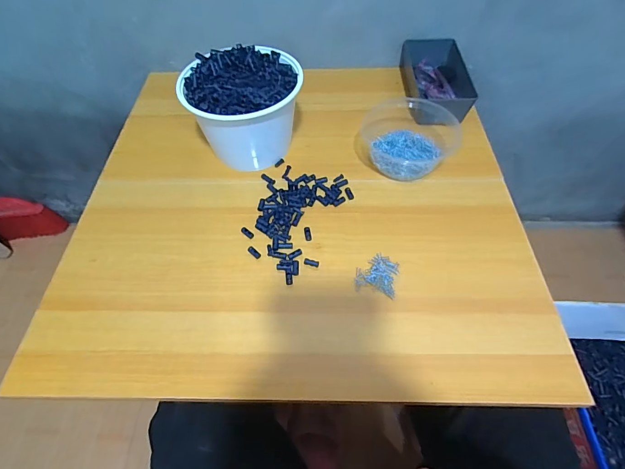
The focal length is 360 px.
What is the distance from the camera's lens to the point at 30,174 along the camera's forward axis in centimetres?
92.9

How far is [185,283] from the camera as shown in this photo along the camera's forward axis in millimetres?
444

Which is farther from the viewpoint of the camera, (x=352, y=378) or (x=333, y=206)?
(x=333, y=206)

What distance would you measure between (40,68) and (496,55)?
88.8 cm

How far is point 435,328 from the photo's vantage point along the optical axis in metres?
0.405

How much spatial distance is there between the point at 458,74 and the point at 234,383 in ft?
1.931

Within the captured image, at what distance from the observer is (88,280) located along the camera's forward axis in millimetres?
443

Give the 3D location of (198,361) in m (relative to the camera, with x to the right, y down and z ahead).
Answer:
(-0.123, 0.137, 0.389)

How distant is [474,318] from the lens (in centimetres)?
40.9

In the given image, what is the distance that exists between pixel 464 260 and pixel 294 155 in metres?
0.286

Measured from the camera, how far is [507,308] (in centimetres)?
41.2

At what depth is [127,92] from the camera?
2.393 ft

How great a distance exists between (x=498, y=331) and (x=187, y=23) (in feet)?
2.247

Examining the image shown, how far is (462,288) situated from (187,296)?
0.325 m

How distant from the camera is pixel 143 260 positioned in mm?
463

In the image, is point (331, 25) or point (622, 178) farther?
point (622, 178)

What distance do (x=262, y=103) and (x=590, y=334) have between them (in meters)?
0.941

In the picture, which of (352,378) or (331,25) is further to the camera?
(331,25)

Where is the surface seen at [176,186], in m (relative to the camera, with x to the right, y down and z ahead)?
(-0.202, -0.071, 0.535)

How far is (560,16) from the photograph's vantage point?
62.9 centimetres

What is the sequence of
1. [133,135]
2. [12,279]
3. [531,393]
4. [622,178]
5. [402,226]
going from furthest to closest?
[12,279], [622,178], [133,135], [402,226], [531,393]

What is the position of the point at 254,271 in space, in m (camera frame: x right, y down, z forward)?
(-0.072, 0.045, 0.449)

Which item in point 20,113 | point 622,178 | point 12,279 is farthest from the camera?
point 12,279
